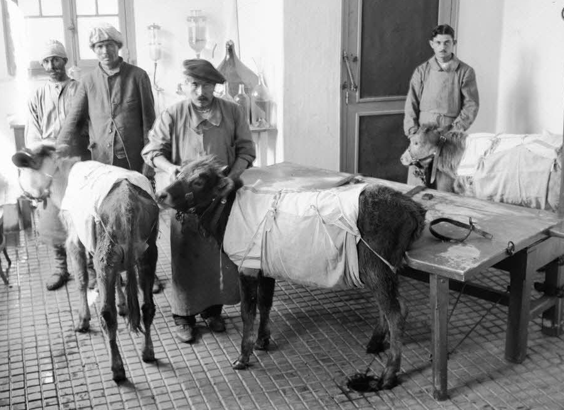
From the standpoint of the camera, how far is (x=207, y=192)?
14.8ft

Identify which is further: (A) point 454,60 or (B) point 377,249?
(A) point 454,60

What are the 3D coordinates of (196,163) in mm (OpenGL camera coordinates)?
(-568, 279, -4509)

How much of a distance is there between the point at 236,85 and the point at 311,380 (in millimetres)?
3865

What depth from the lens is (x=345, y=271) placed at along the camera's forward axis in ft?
13.9

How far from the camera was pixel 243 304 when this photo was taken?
475 cm

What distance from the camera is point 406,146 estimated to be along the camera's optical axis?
750cm

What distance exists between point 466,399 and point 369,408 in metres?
0.65

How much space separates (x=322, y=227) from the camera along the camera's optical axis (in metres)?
4.18

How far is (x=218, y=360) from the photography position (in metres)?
4.90

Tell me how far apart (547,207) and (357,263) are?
2.26 metres

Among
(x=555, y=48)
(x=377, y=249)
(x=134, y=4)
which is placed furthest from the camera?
(x=555, y=48)

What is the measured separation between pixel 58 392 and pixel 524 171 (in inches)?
156

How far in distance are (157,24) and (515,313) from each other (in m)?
3.89

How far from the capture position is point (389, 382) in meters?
4.48

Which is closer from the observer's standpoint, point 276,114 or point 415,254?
point 415,254

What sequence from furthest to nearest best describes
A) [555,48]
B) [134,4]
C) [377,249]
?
1. [555,48]
2. [134,4]
3. [377,249]

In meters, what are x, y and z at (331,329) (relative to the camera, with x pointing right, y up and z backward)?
(0.40, -0.98, -5.36)

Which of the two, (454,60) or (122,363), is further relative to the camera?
(454,60)

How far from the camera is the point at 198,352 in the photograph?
5.03 meters

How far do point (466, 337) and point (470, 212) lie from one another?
3.22ft

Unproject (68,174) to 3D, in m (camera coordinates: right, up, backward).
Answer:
(-1.58, 0.23, -5.02)

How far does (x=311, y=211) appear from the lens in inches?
166
